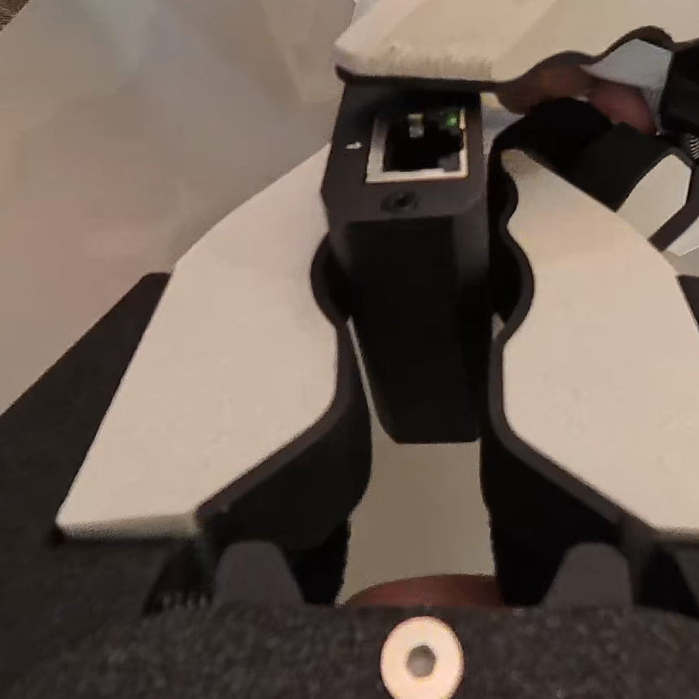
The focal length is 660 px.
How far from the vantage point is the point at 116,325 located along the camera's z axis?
0.292ft

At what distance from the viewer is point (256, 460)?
7.3 cm

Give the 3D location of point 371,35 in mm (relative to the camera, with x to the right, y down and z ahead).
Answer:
(3, -43, 83)

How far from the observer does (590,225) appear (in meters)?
0.097

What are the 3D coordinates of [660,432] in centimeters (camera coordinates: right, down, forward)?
(3.4, 0.8, 7.1)

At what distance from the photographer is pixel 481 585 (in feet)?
0.884

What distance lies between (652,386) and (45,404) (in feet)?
0.226

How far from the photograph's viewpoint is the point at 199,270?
0.095 meters

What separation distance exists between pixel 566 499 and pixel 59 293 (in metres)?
0.231

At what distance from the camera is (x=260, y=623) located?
0.058 m

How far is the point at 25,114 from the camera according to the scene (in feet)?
0.911

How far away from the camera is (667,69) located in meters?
0.143

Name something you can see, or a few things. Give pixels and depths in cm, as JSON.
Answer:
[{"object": "small green light", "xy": [447, 121], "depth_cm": 8.6}, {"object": "black rectangular plastic network switch", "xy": [409, 316], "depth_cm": 8.9}, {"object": "pale grey tabletop", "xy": [28, 189], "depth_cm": 26.7}]
